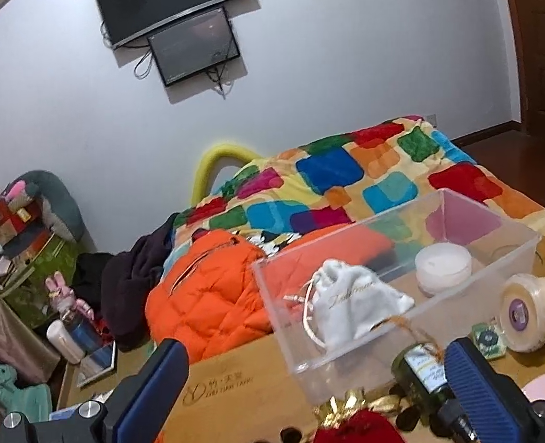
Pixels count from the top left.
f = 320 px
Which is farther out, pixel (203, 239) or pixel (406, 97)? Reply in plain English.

Pixel (406, 97) sits farther back.

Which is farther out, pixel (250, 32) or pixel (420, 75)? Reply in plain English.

Pixel (420, 75) sits farther back.

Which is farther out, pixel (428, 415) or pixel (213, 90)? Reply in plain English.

Pixel (213, 90) sits farther back.

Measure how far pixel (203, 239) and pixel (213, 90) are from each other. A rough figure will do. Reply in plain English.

Around 1.2 m, point to point.

